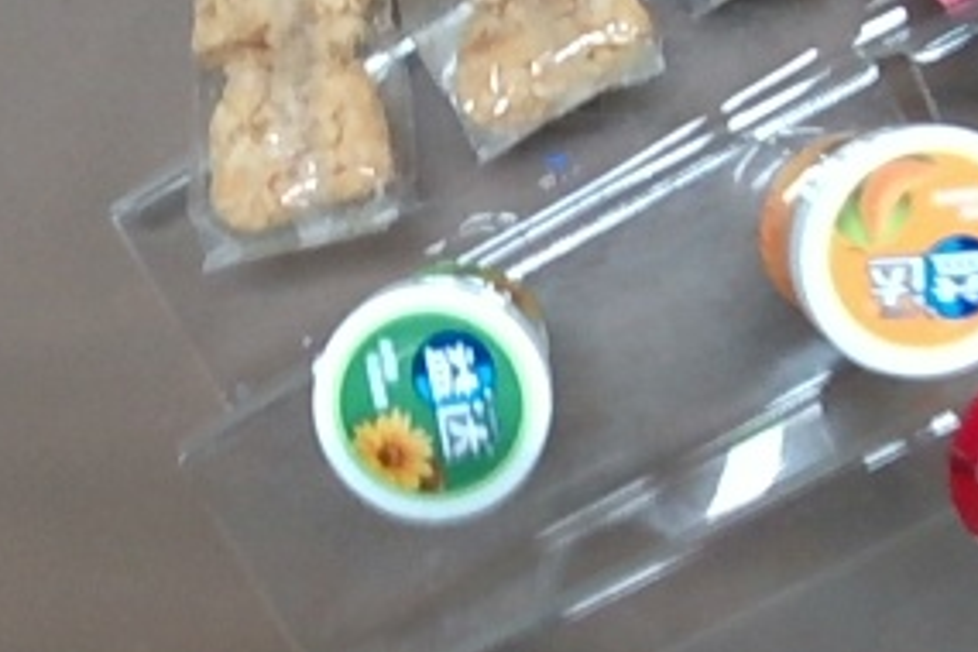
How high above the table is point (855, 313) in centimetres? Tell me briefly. Its height is 16.9 cm.
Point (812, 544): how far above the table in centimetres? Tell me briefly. Its height is 0.0 cm.
